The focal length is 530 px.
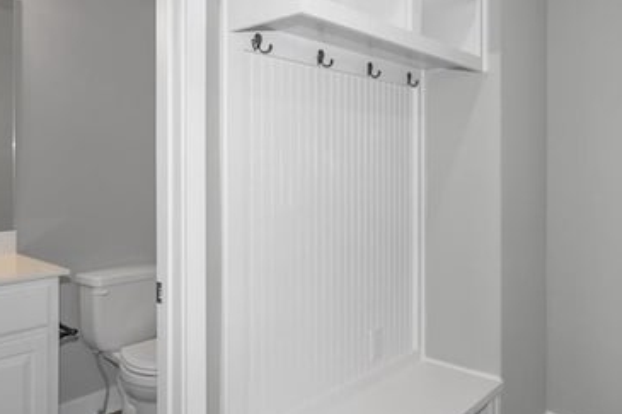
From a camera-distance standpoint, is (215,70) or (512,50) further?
(512,50)

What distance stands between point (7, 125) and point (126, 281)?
91 cm

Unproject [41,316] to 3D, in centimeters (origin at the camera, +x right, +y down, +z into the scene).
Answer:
(-103, 42, 221)

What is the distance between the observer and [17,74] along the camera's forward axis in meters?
2.58

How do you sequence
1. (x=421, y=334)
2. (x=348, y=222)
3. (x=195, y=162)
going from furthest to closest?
1. (x=421, y=334)
2. (x=348, y=222)
3. (x=195, y=162)

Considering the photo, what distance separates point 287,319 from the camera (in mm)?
1740

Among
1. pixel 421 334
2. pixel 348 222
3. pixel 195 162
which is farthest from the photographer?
pixel 421 334

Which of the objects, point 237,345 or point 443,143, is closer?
point 237,345

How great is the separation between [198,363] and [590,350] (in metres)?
1.81

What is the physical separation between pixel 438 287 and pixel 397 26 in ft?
3.74

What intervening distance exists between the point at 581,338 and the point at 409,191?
1.07 meters

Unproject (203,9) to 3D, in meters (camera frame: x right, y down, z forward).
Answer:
(-0.28, -0.53, 1.43)

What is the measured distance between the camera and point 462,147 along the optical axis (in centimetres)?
212

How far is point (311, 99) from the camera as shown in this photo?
1.77 metres

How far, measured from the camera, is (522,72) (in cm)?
217

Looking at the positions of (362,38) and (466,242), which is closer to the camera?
(362,38)

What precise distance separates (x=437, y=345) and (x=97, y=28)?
2.31 m

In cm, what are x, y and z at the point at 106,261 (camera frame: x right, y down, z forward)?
(-106, 28, 295)

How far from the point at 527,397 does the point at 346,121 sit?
145 centimetres

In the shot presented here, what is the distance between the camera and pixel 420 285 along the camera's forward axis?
2.29m

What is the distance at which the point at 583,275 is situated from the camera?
2.37 m

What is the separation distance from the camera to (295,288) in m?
1.76

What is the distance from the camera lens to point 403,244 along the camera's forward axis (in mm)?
2214
